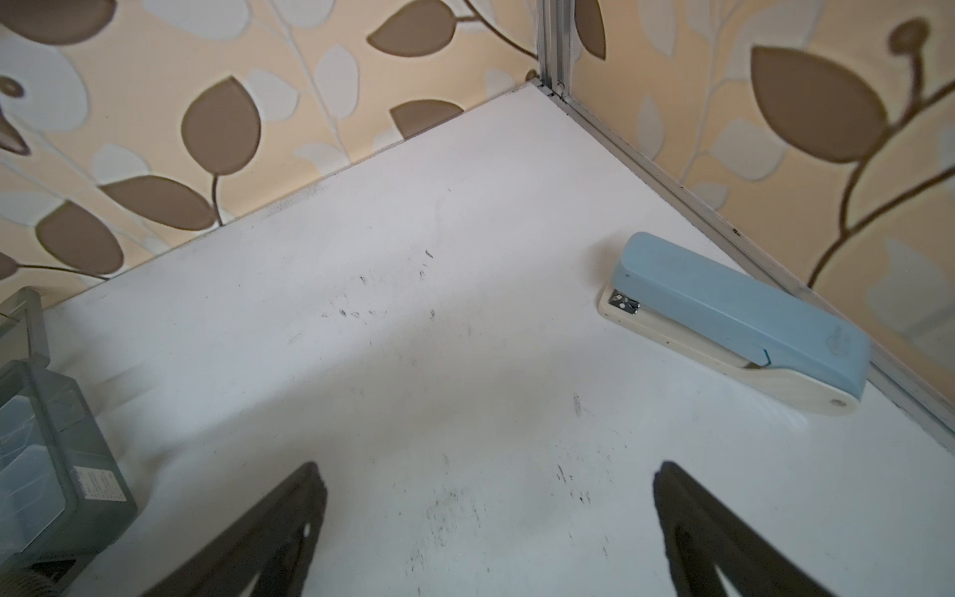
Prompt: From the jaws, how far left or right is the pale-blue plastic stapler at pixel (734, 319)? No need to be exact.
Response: Right by 15 centimetres.

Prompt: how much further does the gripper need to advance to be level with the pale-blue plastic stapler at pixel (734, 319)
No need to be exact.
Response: Approx. 11 centimetres.

